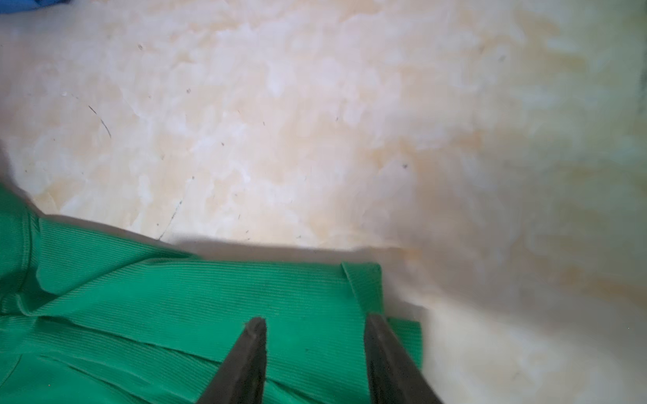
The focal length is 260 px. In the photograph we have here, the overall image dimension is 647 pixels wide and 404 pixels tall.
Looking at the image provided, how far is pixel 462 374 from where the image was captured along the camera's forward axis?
149 mm

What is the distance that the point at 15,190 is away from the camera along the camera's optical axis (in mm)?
257

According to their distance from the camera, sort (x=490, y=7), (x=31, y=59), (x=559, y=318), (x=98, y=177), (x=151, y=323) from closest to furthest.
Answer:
(x=559, y=318)
(x=490, y=7)
(x=151, y=323)
(x=98, y=177)
(x=31, y=59)

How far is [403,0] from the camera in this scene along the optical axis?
6.90 inches

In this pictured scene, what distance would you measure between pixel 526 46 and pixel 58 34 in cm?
42.9

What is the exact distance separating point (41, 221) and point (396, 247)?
0.306m

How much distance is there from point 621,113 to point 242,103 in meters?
0.228

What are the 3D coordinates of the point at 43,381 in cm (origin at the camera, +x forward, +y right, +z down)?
(20.3, -22.0, 13.2)

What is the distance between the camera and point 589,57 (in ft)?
0.481

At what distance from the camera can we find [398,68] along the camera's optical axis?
17.2 cm

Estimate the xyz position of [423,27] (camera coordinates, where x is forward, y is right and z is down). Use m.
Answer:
(0.170, 0.065, -0.108)

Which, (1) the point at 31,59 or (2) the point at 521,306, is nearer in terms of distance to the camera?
(2) the point at 521,306

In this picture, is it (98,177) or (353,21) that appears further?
(98,177)

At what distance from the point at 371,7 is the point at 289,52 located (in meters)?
0.065

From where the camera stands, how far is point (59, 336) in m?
0.196

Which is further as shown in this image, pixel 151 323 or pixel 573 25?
pixel 151 323

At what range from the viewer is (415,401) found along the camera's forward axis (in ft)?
0.204

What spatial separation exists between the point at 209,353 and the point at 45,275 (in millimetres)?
163

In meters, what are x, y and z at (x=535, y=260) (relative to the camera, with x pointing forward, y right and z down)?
(0.145, 0.112, 0.029)

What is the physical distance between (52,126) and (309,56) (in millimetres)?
274

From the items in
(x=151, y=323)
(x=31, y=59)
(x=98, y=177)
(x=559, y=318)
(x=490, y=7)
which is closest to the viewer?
(x=559, y=318)

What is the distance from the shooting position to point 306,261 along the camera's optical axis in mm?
175

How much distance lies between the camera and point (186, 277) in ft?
0.569
